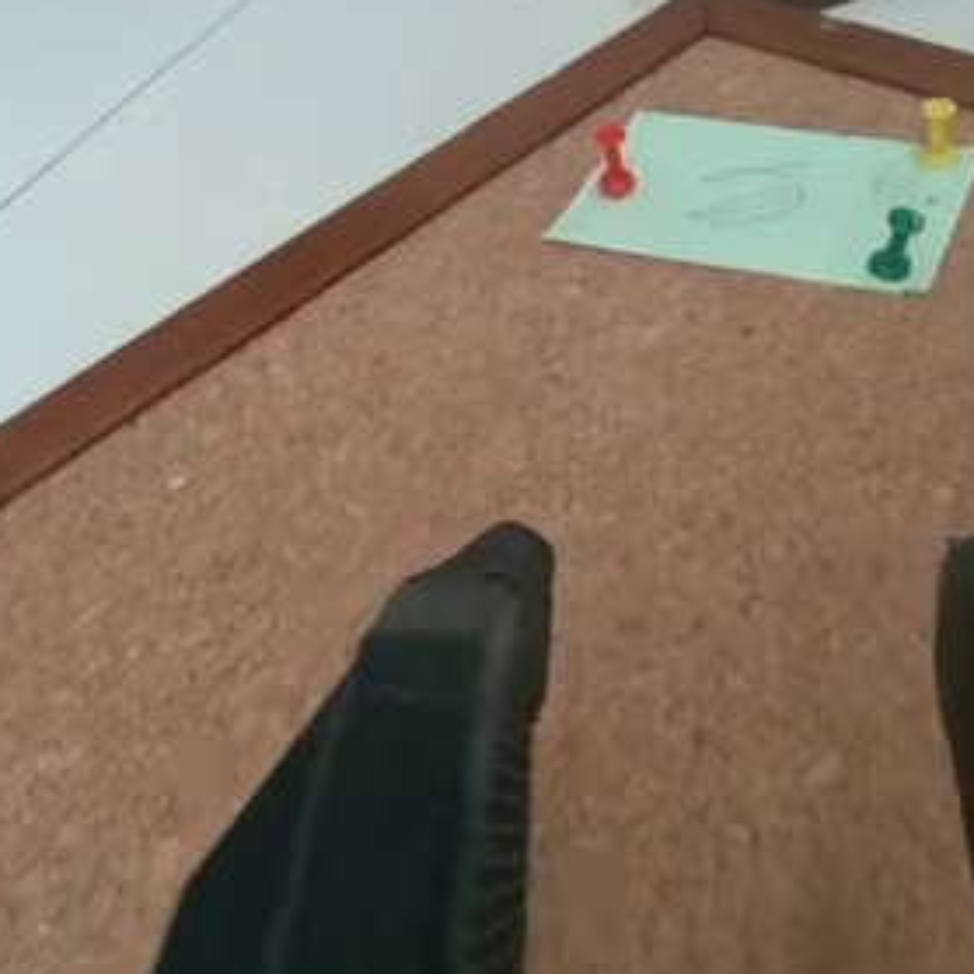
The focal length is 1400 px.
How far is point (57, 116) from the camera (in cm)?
37.4
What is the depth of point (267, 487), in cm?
22.9
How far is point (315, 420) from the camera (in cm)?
24.0
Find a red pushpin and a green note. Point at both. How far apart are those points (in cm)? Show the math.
Red pushpin: pixel (612, 162), depth ≈ 27.8 cm
Green note: pixel (762, 200), depth ≈ 27.4 cm
Gap in the image plane ≈ 3.1 cm
Depth gap = 27.8 − 27.4 = 0.4 cm
Distance = √(gap in the image plane² + depth gap²) = √(3.1² + 0.4²) = 3.1 cm
